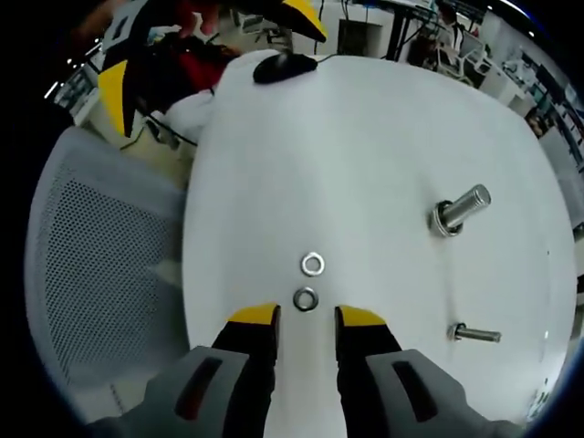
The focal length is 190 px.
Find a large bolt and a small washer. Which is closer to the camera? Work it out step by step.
Large bolt: at (449, 214), depth ≈ 12.7 cm
Small washer: at (313, 255), depth ≈ 15.0 cm
Depths: 12.7 < 15.0
Closer: large bolt
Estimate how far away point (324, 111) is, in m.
0.207
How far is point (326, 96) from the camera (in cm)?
21.9
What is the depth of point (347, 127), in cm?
19.6
